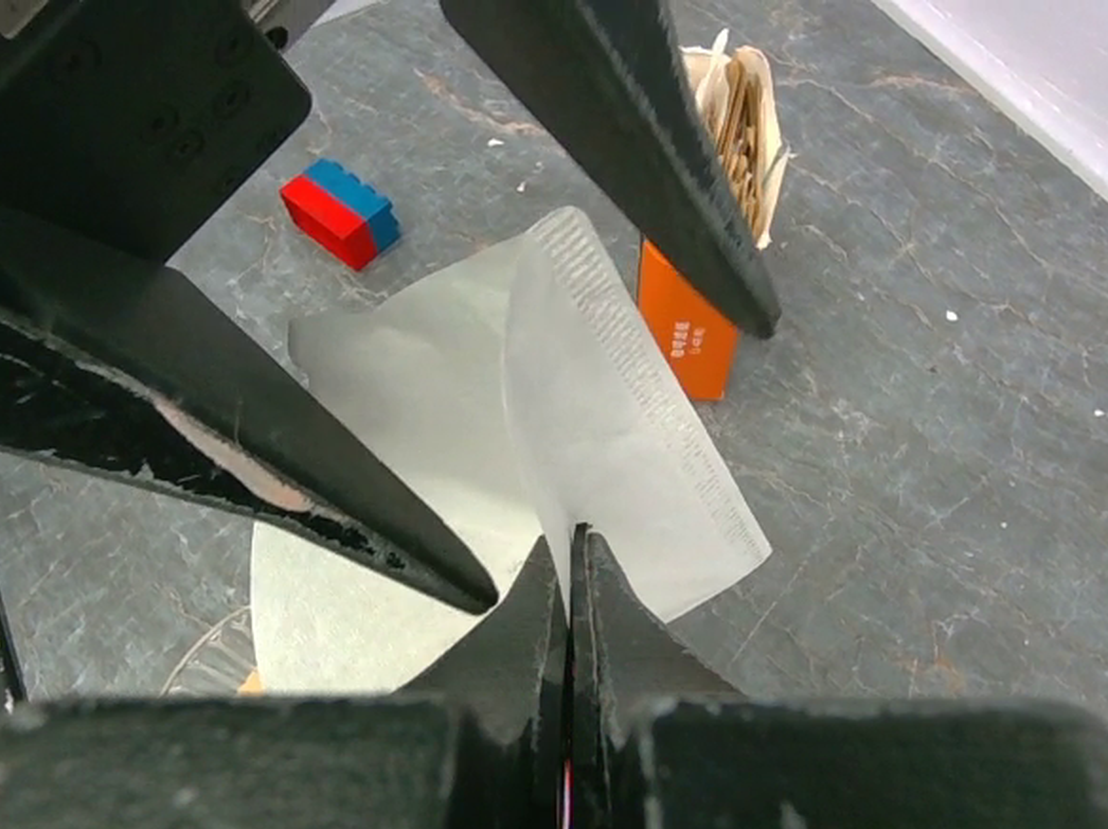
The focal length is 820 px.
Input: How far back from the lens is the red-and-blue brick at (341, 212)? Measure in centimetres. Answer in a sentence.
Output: In camera coordinates, the red-and-blue brick at (341, 212) has a depth of 50.5 cm.
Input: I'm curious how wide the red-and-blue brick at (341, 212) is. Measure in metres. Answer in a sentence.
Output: The real-world width of the red-and-blue brick at (341, 212) is close to 0.048 m.
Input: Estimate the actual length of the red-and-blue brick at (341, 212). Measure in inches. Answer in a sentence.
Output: Lengthwise, the red-and-blue brick at (341, 212) comes in at around 2.8 in.
